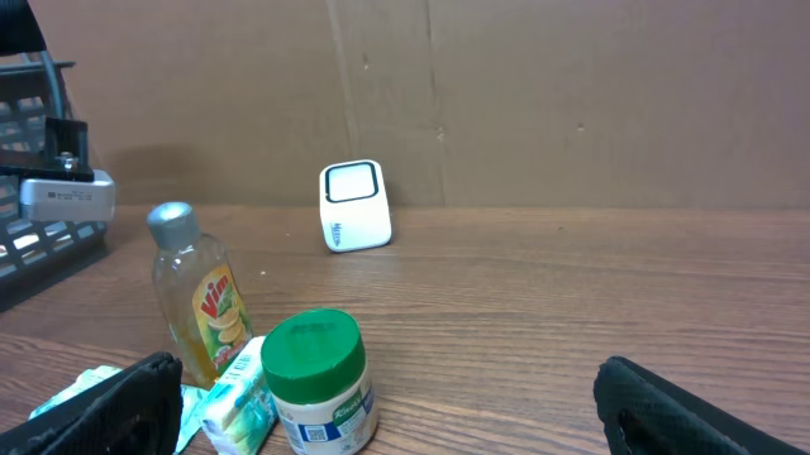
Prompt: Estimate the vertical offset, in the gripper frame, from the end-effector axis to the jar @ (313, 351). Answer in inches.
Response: down by 4.3 in

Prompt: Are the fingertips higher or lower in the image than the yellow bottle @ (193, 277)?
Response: lower

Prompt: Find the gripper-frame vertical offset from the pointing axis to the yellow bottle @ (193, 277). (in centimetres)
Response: down by 8.9 cm

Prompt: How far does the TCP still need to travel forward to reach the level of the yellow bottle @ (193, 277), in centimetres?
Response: 18.6 cm

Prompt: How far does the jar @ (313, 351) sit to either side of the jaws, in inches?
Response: left by 2.2 in

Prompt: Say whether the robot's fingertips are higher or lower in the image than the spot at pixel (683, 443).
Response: higher

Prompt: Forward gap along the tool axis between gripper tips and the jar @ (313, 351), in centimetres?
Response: 13.1 cm

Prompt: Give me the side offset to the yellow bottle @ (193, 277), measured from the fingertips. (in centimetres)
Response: left by 15.5 cm

